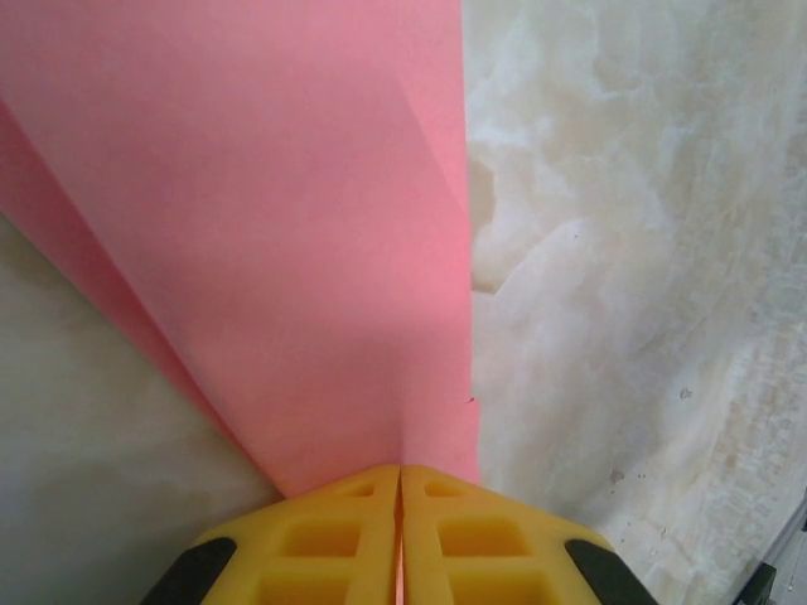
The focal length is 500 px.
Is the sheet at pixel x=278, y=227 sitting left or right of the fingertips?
left

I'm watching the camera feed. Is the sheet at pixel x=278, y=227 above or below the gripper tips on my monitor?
above

